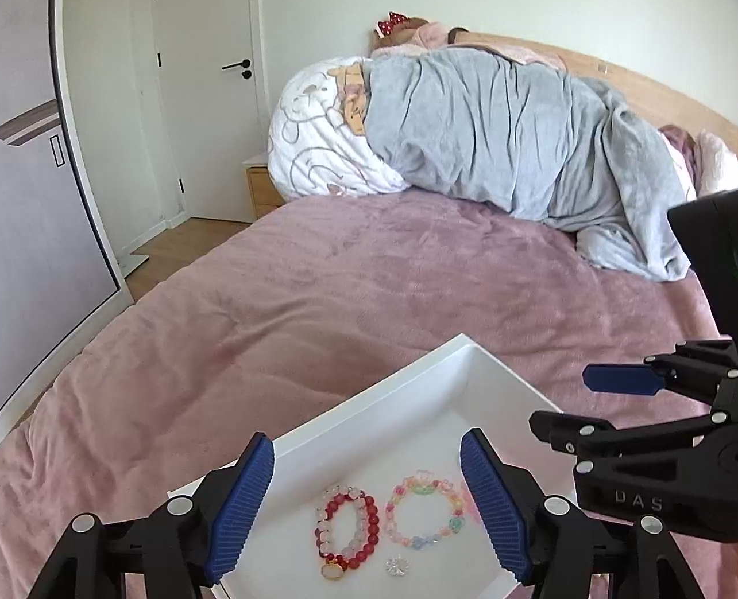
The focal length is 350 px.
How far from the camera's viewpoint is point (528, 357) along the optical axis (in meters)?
0.42

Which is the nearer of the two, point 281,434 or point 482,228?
point 281,434

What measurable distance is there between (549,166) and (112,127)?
221.8 centimetres

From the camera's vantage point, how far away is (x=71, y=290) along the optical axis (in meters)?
1.13

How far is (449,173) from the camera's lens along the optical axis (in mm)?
780

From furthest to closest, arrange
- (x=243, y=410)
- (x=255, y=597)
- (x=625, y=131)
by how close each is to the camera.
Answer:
1. (x=625, y=131)
2. (x=243, y=410)
3. (x=255, y=597)

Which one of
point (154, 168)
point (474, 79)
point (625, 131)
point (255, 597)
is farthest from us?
point (154, 168)

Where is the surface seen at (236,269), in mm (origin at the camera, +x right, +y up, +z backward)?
(-215, 53, -549)

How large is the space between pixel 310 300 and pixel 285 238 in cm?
19.7

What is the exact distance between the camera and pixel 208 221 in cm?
220.9

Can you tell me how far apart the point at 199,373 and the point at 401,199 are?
25.54 inches

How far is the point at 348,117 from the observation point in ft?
2.41

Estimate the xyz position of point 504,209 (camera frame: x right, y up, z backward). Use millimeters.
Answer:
(333, 230, -813)

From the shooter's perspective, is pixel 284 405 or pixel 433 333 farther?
pixel 433 333

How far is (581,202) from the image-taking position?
0.68 meters

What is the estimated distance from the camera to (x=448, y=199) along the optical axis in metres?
0.88

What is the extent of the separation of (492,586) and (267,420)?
26.8 centimetres

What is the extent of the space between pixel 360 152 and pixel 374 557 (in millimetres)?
772

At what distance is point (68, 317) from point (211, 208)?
4.128 feet

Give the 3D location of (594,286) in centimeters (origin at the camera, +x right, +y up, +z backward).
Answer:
(41.7, 3.7, -56.1)

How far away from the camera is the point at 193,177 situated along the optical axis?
205.4 cm

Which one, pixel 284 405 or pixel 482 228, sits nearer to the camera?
pixel 284 405

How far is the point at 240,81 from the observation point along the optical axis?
1.52 meters
